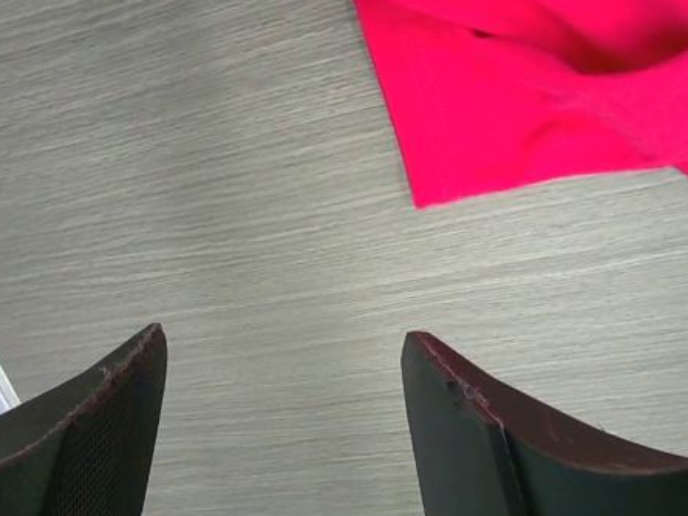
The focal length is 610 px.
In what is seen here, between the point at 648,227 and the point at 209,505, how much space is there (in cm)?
31.4

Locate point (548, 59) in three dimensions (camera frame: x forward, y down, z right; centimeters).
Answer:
(24.2, -7.7, 7.9)

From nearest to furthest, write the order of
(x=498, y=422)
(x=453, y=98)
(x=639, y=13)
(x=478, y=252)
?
(x=498, y=422), (x=639, y=13), (x=453, y=98), (x=478, y=252)

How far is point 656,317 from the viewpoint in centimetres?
30.2

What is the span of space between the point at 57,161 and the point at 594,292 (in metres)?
0.279

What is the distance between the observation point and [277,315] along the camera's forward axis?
1.083ft

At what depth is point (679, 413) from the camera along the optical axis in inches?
12.72

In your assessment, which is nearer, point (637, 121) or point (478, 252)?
point (637, 121)

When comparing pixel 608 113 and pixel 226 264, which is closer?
pixel 608 113

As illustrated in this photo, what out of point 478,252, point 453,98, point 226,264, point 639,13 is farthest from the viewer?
point 226,264

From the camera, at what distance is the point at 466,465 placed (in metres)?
0.099

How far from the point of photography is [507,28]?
246mm

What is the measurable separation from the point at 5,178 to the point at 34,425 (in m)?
0.278

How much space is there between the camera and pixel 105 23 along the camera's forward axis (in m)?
0.274

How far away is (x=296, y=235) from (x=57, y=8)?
6.10 inches

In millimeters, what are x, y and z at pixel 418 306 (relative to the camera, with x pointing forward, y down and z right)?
(316, 25, 38)

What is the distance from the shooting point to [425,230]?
29.8cm

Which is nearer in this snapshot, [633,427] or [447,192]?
[447,192]

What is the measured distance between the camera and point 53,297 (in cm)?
34.5

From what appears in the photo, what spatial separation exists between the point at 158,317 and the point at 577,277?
223 mm

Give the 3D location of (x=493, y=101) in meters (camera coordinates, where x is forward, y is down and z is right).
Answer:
(0.267, -0.068, 0.064)

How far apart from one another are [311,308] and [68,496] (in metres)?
0.246

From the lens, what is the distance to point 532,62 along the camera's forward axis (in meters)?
0.244
